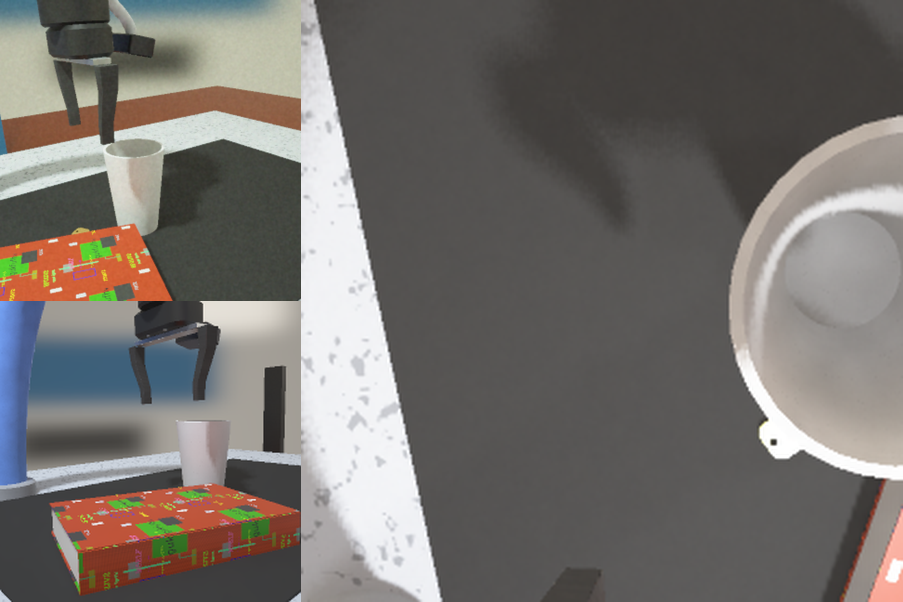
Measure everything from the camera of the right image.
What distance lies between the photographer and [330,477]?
0.296m

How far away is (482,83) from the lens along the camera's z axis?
24.0cm

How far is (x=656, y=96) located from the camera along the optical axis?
0.714 ft

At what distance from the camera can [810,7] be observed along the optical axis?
0.194 metres

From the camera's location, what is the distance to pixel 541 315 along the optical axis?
0.247 m

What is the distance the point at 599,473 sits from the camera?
9.79 inches

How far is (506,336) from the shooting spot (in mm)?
253

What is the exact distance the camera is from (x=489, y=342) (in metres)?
0.256
